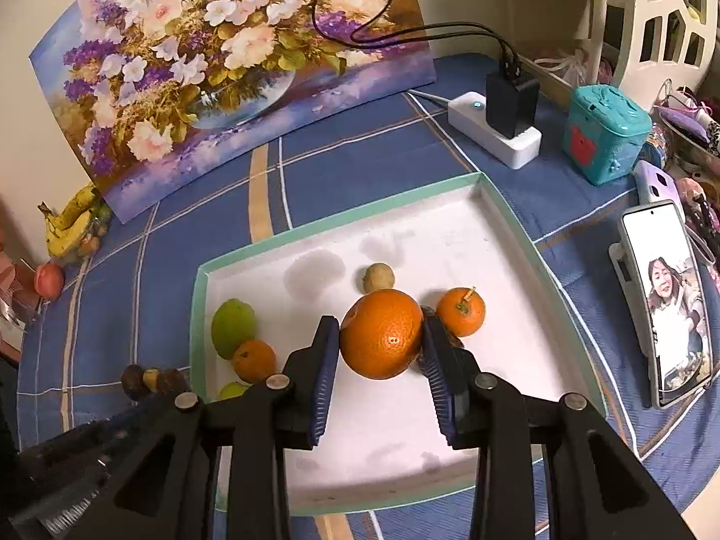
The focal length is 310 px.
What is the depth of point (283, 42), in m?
0.326
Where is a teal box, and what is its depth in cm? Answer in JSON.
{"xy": [606, 132], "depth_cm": 21.1}
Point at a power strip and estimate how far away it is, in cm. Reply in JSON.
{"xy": [468, 109], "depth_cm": 32.2}
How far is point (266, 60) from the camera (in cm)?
33.7
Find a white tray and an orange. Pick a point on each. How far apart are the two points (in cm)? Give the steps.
White tray: pixel (382, 453), depth ≈ 18.0 cm
Orange: pixel (379, 331), depth ≈ 11.3 cm
Gap across the image ≈ 11.4 cm
Depth gap = 18.0 - 11.3 = 6.7 cm
Total distance = √(gap across the image² + depth gap²) = √(11.4² + 6.7²) = 13.2 cm
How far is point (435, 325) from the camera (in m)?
0.114
